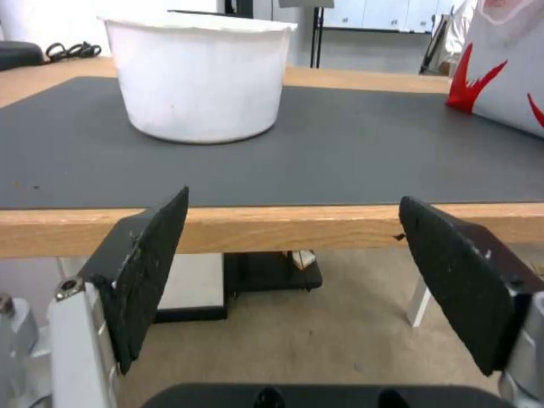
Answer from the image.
<question>Looking at this photo, what's the depth of the spot at pixel [493, 208]? Tell me briefly.</question>
<answer>Maybe 24.6 centimetres.</answer>
<question>In this picture, how far from the camera is the spot at pixel [77, 314]? Answer in a sentence.</question>
<answer>That's 7.0 centimetres.</answer>
<question>Guess how far the spot at pixel [4, 165] is from the lens. Answer in a sentence.</question>
<answer>I'd say 24.5 centimetres.</answer>
<question>Along the viewing direction, how far away is the spot at pixel [274, 266]? Answer in a sentence.</question>
<answer>The depth is 131.4 centimetres.</answer>
<question>Please tell me the depth of the spot at pixel [448, 366] as seen from the camera. Tell me briefly.</question>
<answer>106.8 centimetres or so.</answer>
